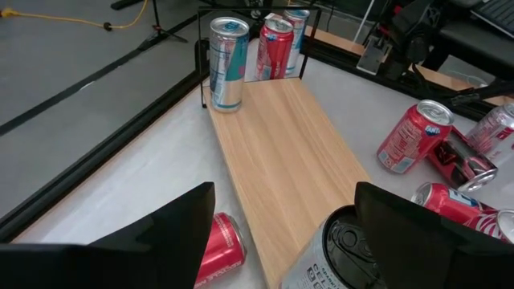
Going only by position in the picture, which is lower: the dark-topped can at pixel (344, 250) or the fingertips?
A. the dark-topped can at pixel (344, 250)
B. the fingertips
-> A. the dark-topped can at pixel (344, 250)
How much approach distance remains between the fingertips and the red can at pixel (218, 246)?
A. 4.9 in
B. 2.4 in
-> A. 4.9 in
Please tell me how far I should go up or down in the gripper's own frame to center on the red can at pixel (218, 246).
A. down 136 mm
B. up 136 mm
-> A. down 136 mm
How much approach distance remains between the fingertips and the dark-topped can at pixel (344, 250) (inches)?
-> 0.8 in.
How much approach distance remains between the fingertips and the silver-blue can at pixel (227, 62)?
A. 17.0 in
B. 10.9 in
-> B. 10.9 in
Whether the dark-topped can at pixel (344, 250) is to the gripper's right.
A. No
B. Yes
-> B. Yes
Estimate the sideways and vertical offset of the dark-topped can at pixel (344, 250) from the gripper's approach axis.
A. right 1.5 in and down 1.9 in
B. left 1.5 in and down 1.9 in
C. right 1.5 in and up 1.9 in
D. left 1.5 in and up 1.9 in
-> A. right 1.5 in and down 1.9 in
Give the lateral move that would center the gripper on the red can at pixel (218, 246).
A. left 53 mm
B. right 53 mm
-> A. left 53 mm
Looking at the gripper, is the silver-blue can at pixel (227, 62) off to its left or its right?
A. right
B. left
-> B. left
